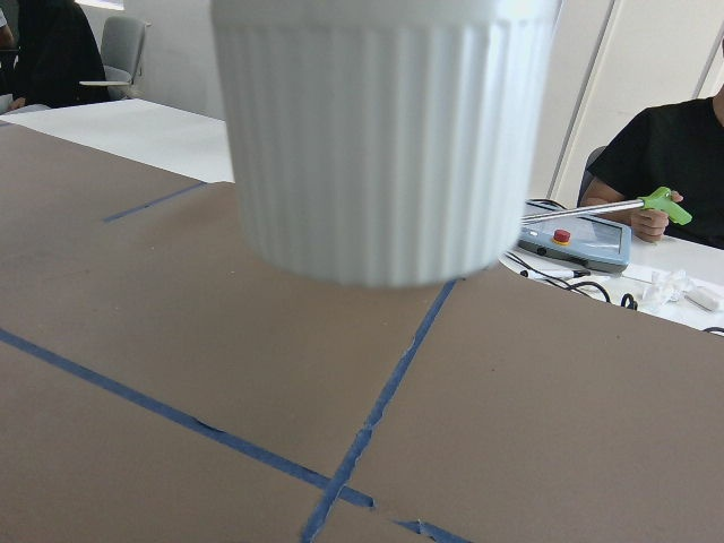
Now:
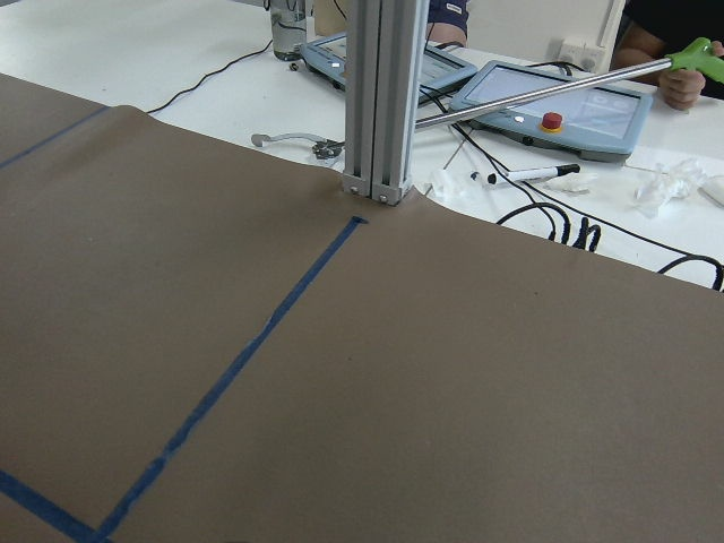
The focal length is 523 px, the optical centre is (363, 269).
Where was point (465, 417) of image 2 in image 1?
[604, 414]
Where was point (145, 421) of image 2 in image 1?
[340, 402]
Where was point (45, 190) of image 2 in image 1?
[176, 234]
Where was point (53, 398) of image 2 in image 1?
[249, 381]
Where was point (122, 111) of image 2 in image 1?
[222, 186]
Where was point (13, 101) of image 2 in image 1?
[116, 169]
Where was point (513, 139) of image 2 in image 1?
[527, 250]
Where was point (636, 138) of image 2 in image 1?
[628, 255]
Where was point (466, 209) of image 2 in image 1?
hidden
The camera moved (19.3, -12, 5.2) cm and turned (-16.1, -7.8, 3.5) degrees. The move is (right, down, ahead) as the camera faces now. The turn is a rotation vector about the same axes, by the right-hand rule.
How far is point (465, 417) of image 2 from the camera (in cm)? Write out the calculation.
Same point in image 1: (604, 414)
Lens distortion: small
With the camera's turn undone = (604, 414) rotated by (16.1, 7.8, -3.5) degrees = (691, 251)
Shift in x = 691 − 465 = 226 px
Pixels from centre = 691 − 363 = 328 px
Depth = (focal length × move right − pixels from centre × move ahead) ÷ shift = (523 × 19.3 − 328 × 5.2) ÷ 226 = (10093.9 − 1705.6) ÷ 226 = 8388.3 ÷ 226 = 37.1 cm
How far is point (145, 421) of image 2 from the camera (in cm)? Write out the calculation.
Same point in image 1: (340, 402)
Lens distortion: small
With the camera's turn undone = (340, 402) rotated by (16.1, 7.8, -3.5) degrees = (415, 251)
Shift in x = 415 − 145 = 270 px
Pixels from centre = 415 − 363 = 52 px
Depth = (focal length × move right − pixels from centre × move ahead) ÷ shift = (523 × 19.3 − 52 × 5.2) ÷ 270 = (10093.9 − 270.4) ÷ 270 = 9823.5 ÷ 270 = 36.4 cm
